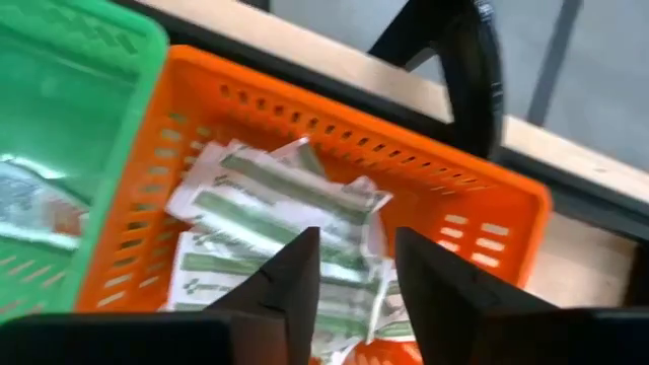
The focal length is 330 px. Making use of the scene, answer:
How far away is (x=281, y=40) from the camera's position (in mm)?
161

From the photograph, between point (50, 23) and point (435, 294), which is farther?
point (50, 23)

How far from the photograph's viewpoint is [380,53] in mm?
210

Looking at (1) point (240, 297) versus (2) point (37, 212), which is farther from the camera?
(2) point (37, 212)

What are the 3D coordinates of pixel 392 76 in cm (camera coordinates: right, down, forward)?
(3.3, -5.6, 17.3)

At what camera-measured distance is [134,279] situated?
12.9cm

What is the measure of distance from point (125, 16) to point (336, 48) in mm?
95

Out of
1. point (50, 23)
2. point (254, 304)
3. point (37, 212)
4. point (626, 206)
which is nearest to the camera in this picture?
point (254, 304)

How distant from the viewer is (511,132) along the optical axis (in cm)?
18.3

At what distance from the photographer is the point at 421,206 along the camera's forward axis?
173 mm

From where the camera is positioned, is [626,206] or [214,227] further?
[626,206]

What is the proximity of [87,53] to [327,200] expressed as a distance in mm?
118

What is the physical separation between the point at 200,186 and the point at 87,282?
5.1 centimetres

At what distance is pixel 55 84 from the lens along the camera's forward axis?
0.476 ft

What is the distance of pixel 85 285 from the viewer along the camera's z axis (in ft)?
0.332

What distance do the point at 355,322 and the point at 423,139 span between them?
0.262 ft

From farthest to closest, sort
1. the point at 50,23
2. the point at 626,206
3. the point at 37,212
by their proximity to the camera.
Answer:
the point at 626,206
the point at 37,212
the point at 50,23

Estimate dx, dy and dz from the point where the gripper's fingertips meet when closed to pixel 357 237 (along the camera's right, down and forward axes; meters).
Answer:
(0.001, 0.006, 0.037)

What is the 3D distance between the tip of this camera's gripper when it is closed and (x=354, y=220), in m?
0.039

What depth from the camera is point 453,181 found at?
14.4 cm

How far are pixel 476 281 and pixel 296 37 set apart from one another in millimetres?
141

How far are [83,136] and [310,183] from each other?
106 mm

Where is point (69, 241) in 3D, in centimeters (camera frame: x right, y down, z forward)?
(-11.2, 2.5, 13.9)

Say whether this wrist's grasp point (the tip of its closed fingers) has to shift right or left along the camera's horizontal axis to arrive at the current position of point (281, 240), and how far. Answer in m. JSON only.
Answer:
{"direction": "left", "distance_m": 0.031}

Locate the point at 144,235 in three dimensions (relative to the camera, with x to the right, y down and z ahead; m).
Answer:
(-0.072, 0.021, 0.127)

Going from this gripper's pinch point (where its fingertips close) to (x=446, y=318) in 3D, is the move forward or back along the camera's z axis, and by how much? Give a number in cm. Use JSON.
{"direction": "back", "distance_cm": 4.0}

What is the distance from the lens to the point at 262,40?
0.522 feet
